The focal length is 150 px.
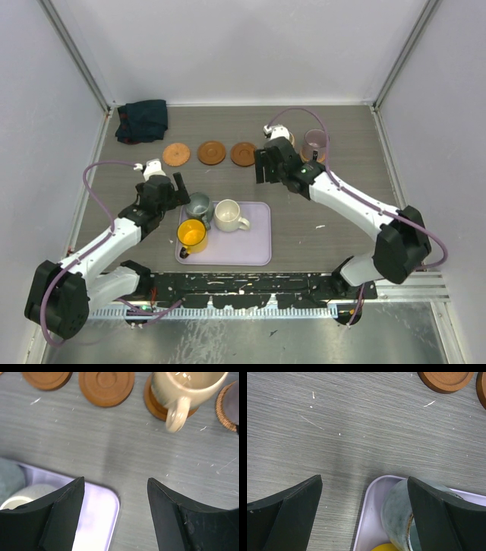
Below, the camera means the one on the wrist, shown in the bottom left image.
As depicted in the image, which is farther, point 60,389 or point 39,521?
point 60,389

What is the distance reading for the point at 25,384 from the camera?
0.998 ft

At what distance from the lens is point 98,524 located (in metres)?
0.297

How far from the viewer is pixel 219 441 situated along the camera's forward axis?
27.6cm

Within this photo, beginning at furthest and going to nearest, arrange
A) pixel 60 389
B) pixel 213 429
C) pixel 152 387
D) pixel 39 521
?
pixel 60 389 > pixel 213 429 > pixel 152 387 > pixel 39 521

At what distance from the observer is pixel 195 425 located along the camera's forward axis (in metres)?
0.279

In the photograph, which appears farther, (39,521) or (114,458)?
(114,458)

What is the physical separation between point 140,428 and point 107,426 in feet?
0.214

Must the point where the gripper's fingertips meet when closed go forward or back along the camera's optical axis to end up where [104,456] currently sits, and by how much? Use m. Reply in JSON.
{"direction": "forward", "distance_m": 0.146}

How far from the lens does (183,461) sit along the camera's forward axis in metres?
0.283

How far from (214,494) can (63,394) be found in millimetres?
359

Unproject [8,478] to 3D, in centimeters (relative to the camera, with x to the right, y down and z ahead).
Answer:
(-18.7, 2.5, 24.8)

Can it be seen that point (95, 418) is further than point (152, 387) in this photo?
Yes

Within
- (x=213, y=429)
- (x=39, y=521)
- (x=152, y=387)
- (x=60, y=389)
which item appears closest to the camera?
(x=39, y=521)

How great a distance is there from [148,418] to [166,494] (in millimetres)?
220

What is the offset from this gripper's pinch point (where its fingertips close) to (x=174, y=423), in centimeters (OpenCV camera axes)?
(8.4, -7.4, 6.0)

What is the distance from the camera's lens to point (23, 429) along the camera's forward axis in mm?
307

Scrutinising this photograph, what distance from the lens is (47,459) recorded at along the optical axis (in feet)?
1.001

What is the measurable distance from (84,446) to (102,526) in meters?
0.166

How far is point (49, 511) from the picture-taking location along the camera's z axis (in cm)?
7.4

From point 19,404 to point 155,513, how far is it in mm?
344

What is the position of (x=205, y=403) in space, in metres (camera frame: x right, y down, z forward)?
(0.167, -0.113, 0.276)

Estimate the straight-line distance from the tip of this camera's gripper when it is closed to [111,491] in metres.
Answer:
0.148

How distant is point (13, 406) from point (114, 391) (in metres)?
0.216

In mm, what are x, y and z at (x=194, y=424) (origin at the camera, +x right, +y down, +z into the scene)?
(148, -75, 279)

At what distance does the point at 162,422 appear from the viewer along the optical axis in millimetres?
284

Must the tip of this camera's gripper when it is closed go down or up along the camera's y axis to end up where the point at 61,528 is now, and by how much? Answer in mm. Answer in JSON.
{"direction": "down", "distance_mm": 22}
